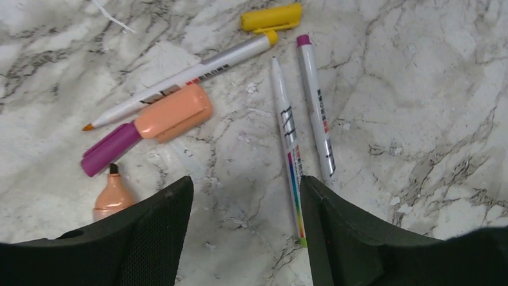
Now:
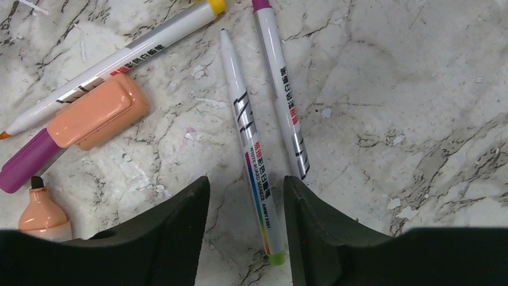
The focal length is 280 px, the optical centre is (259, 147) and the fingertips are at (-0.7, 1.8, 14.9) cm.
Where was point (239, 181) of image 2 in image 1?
[278, 177]
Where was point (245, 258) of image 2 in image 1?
[280, 243]
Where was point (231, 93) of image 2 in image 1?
[278, 105]
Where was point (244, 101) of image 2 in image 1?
[289, 113]
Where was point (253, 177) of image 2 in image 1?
[293, 173]
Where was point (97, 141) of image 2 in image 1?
[170, 137]
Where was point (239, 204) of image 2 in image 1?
[277, 196]
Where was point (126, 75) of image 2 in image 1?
[199, 85]
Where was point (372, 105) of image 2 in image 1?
[380, 123]
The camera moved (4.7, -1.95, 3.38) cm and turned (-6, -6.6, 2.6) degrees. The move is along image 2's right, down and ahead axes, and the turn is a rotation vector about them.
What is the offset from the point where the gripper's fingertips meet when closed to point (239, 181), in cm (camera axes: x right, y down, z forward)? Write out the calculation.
In image 1: (278, 177)
Lens distortion: small
Without the rotation = (278, 177) rotated by (6, 6.6, -2.6) degrees = (311, 146)
Parallax in x = 311 − 239 = 72 px
Pixels from centre = 311 − 259 = 52 px
Depth = (focal length × move right − pixels from centre × move ahead) ÷ parallax = (280 × 4.7 − 52 × 3.38) ÷ 72 = (1316 − 175.76) ÷ 72 = 1140.24 ÷ 72 = 15.8 cm
Right of the camera = (x − centre x) × depth ÷ focal length = (239 − 259) × 15.8 ÷ 280 = -1.1 cm
Down from the camera = (y − centre y) × depth ÷ focal length = (181 − 147) × 15.8 ÷ 280 = 1.9 cm
From the fingertips = (right, down, depth) − fingertips = (-1.1, 1.9, 15.8) − (-0.7, 1.8, 14.9) = (-0.4, 0.1, 0.9) cm
Between the fingers? maybe
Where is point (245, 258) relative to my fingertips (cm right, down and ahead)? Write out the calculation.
In image 1: (280, 243)
Lens distortion: small
Without the rotation = (280, 243) rotated by (6, 6.6, -2.6) degrees = (315, 211)
Parallax in x = 315 − 245 = 70 px
Pixels from centre = 315 − 259 = 56 px
Depth = (focal length × move right − pixels from centre × move ahead) ÷ parallax = (280 × 4.7 − 56 × 3.38) ÷ 70 = (1316 − 189.28) ÷ 70 = 1126.72 ÷ 70 = 16.1 cm
Right of the camera = (x − centre x) × depth ÷ focal length = (245 − 259) × 16.1 ÷ 280 = -0.8 cm
Down from the camera = (y − centre y) × depth ÷ focal length = (258 − 147) × 16.1 ÷ 280 = 6.4 cm
From the fingertips = (right, down, depth) − fingertips = (-0.8, 6.4, 16.1) − (-0.7, 1.8, 14.9) = (-0.1, 4.6, 1.2) cm
Between the fingers? no
